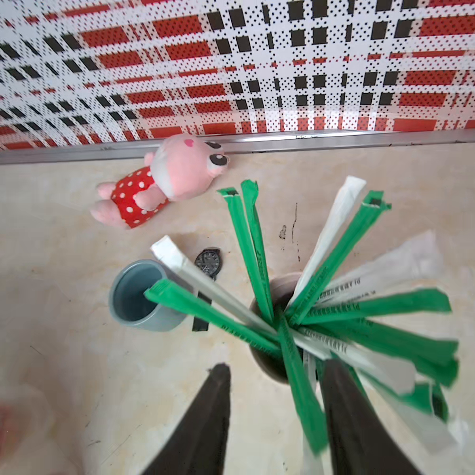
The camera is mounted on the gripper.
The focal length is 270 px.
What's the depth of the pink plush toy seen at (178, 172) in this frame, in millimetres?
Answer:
385
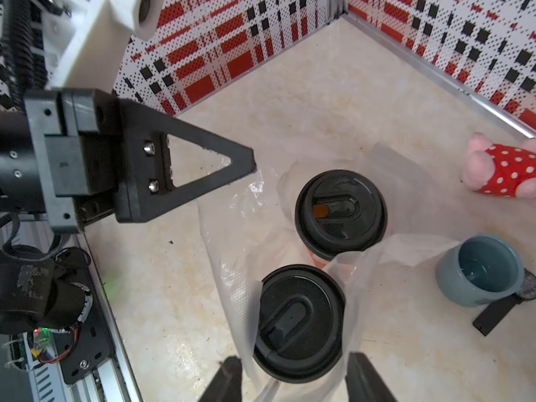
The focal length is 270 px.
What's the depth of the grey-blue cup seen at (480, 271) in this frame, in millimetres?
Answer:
380
